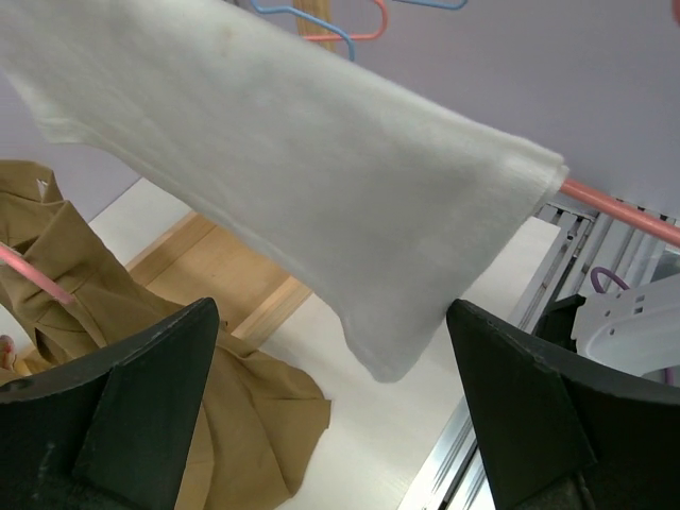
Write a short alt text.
A gripper works near a pale cloth and a brown cloth, with colored hangers around.

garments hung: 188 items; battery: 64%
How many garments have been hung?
188 items have been hung.

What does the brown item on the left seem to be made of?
It seems to be made of woven fabric.

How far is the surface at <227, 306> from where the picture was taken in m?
0.615m

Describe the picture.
Two dark gripper fingers reach into a scene with a white cloth hanging across the view, brown fabric on the left, pink and blue hangers, and part of a white robot-like device beside metal rails on the right.

